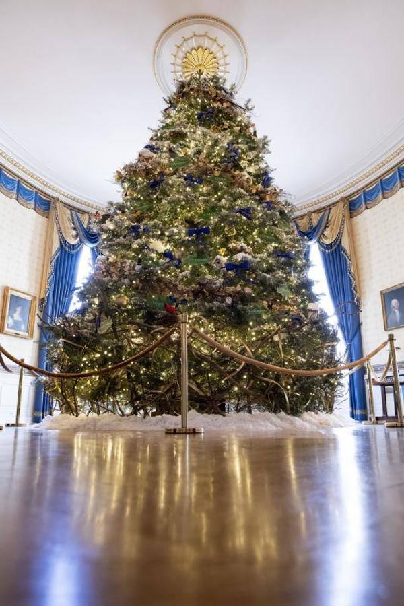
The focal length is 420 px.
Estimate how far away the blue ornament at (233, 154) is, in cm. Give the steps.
Endpoints: (232, 142), (232, 164)
Physical size: about 22.6 cm
Size in the image = 164 - 142 = 22 px
Depth = focal length * physical size / size in the image = 420 * 22.6 / 22 = 431.5 cm
